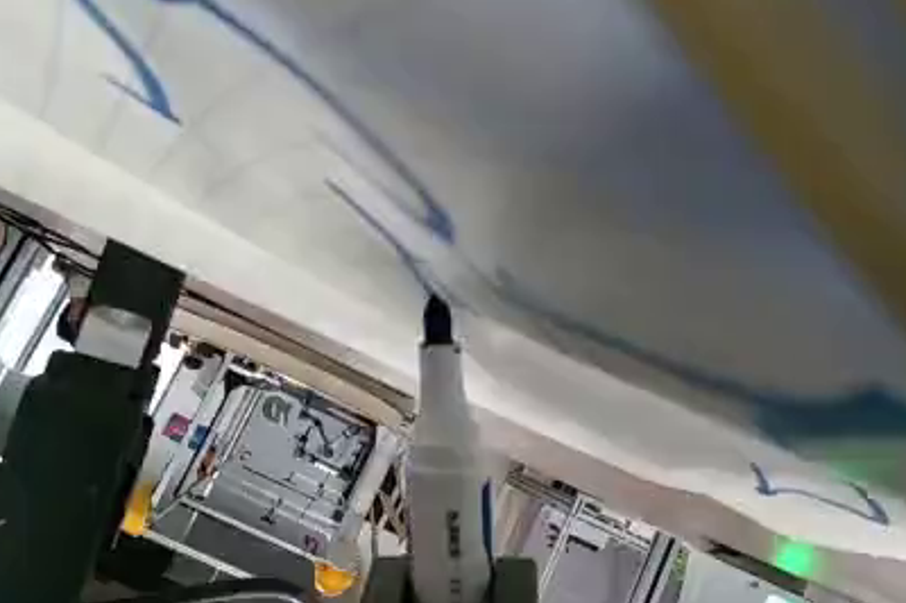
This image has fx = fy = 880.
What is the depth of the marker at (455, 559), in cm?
13.4
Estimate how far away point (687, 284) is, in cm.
7.4
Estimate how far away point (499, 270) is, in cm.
9.4
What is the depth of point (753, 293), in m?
0.071
